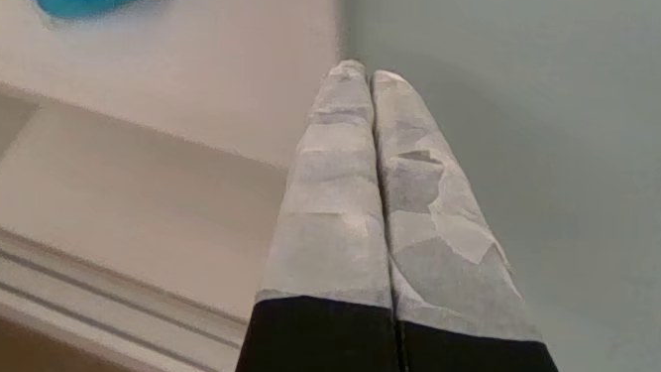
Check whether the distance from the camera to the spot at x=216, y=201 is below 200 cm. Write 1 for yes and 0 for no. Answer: 1
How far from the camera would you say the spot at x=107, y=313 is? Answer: 90.0 cm
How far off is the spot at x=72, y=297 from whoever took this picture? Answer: 91.1 cm
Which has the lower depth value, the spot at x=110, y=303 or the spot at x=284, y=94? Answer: the spot at x=284, y=94
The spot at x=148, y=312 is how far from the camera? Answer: 89.8 cm
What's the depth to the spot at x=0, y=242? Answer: 94.9 cm
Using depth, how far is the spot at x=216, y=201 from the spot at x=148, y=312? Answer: 18.9 cm
